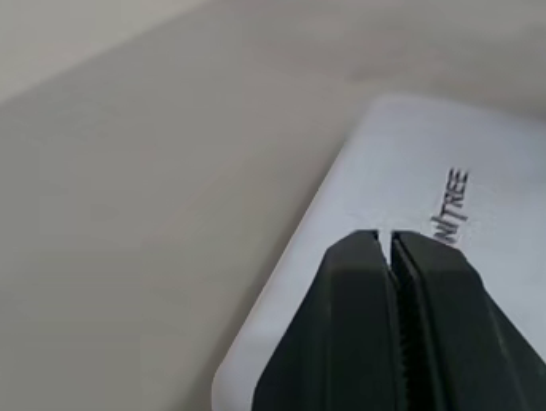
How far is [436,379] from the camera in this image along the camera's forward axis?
62 mm

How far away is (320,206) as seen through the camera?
0.19 m

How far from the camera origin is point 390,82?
0.35 m

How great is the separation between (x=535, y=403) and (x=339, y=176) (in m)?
0.15

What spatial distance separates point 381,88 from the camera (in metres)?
0.34

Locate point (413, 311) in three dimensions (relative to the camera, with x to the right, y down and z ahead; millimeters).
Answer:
(16, 12, 72)

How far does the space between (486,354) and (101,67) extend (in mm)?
320

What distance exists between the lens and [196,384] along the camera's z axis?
169 millimetres

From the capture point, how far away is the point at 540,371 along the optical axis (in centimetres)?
6.4

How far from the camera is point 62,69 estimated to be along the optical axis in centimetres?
34.4

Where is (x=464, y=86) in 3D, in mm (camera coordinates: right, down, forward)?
(110, -68, 353)

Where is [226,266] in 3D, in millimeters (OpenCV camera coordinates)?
(-15, 20, 207)

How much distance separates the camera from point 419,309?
7.0cm

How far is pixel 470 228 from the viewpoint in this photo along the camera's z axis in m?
0.17
